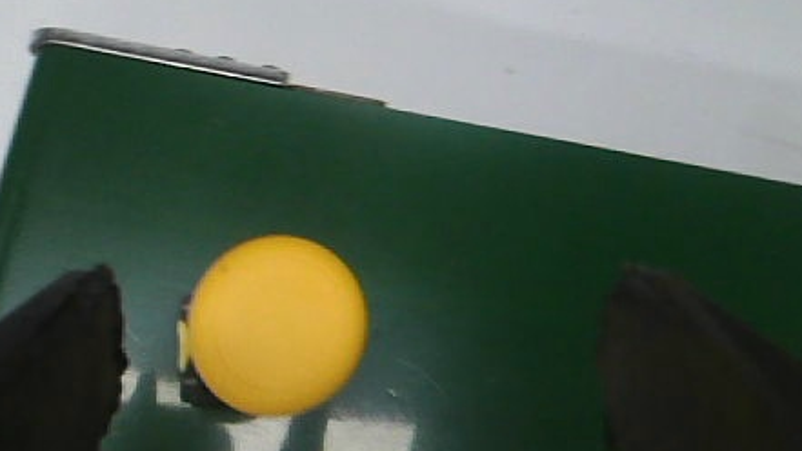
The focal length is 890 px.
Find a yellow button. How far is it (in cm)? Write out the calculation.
Position in the image: (277, 308)
Edge pixels: (278, 235), (278, 413)
Size in pixels = 413 − 235 = 178 px
Actual size ≈ 3.7 cm
Depth = focal length × actual size ÷ size in pixels = 890 × 3.7 ÷ 178 = 18.5 cm
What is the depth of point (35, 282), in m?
0.25
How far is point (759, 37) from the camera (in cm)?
39.7
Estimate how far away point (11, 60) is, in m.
0.33
